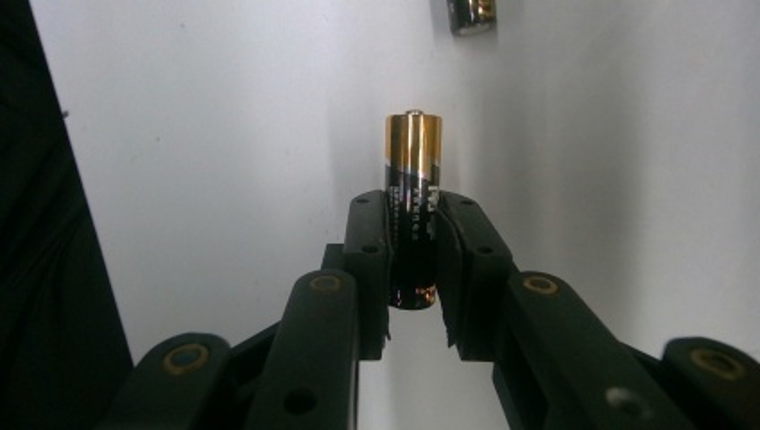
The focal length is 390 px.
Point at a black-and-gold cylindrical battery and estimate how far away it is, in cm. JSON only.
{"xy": [413, 129], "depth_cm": 9.6}
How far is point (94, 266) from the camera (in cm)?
23.1
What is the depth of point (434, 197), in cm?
10.0
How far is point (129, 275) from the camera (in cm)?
14.0
